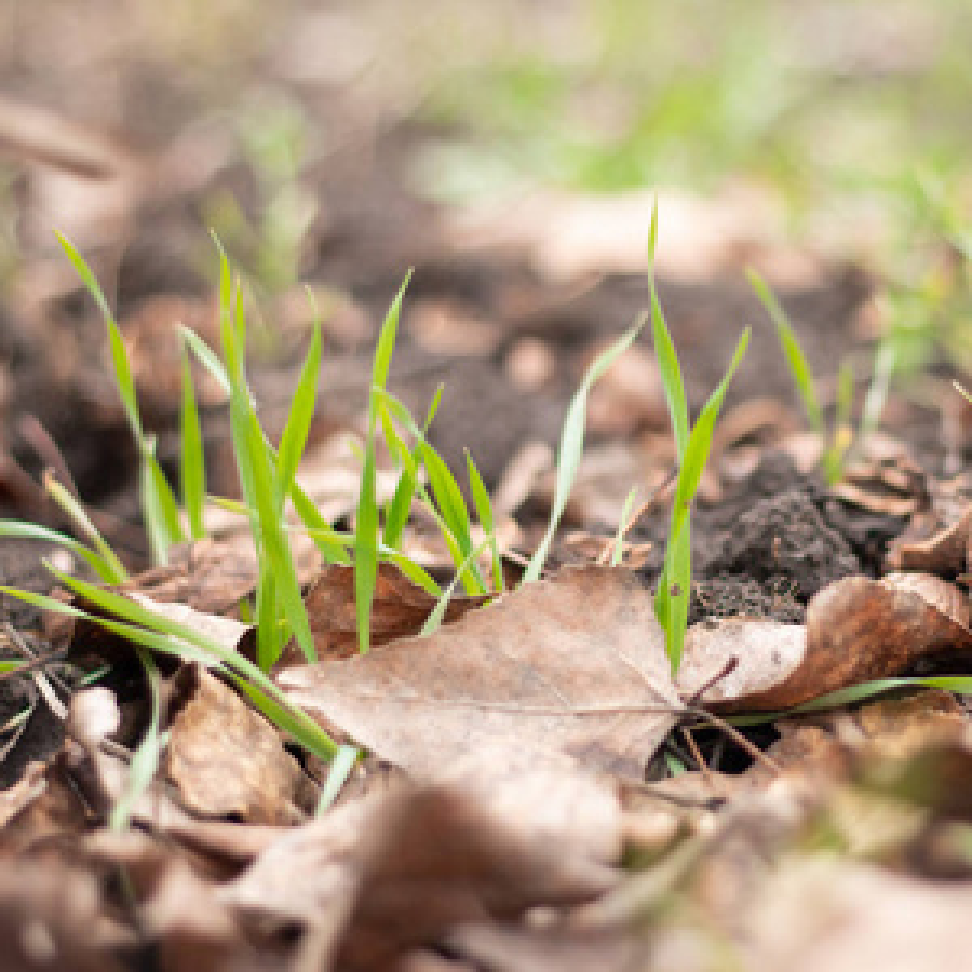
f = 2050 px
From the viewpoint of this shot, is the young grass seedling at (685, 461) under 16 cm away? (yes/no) No
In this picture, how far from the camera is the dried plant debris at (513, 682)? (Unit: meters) 0.316 m
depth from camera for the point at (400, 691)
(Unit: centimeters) 31.2 cm
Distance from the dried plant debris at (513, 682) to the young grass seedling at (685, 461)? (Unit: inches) 1.7 in
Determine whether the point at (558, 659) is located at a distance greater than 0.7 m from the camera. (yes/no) No
